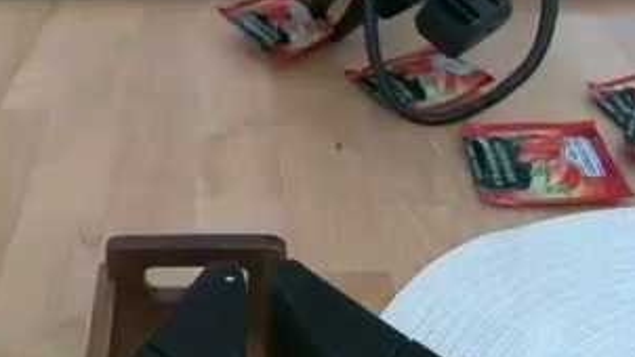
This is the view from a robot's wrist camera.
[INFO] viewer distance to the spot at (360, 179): 384 millimeters
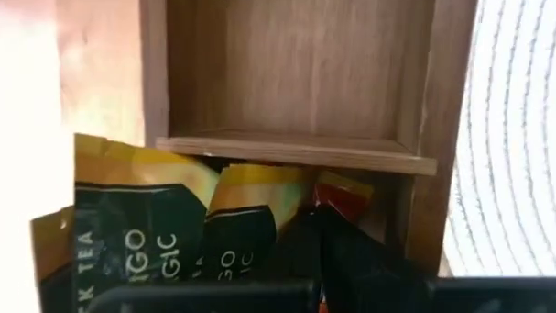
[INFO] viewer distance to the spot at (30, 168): 153 millimeters
